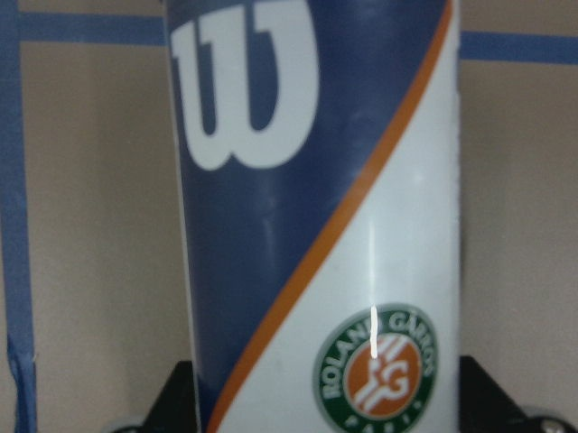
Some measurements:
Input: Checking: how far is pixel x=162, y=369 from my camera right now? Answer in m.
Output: 0.165 m.
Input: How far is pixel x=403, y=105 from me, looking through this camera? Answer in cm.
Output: 8.1 cm.
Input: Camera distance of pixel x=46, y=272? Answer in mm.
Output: 159 mm.
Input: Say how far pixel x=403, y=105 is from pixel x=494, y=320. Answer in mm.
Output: 121 mm.
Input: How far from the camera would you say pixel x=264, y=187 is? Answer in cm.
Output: 8.2 cm.
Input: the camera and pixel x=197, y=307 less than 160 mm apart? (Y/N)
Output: Y.
